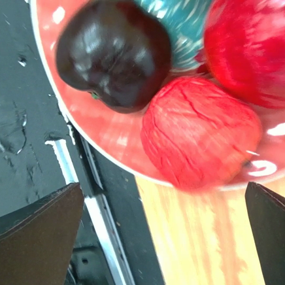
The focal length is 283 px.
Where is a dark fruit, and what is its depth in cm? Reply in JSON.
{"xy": [114, 52], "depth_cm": 14.3}
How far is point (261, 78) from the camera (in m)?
0.133
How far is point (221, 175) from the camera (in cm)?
15.2
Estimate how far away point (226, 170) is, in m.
0.152
